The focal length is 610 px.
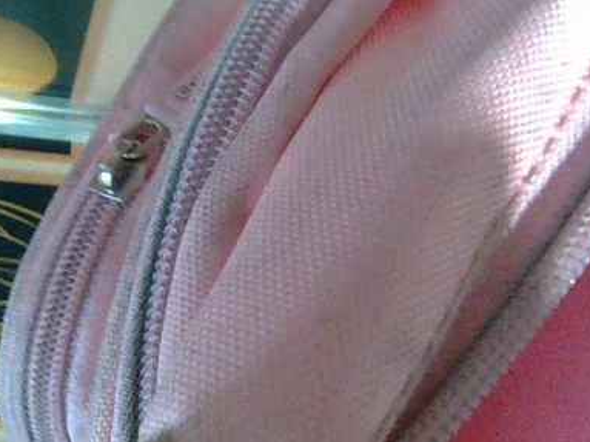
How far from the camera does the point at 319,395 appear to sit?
6.4 cm

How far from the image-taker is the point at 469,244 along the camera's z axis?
0.073m

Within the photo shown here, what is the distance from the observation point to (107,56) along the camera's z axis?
29.13 inches

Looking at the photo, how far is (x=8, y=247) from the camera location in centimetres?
74.9

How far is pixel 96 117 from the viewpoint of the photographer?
838 mm

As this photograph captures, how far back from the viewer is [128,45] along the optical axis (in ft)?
2.369

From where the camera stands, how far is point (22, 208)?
774 mm

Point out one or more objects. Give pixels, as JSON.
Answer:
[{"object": "pink fabric", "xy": [392, 208]}]
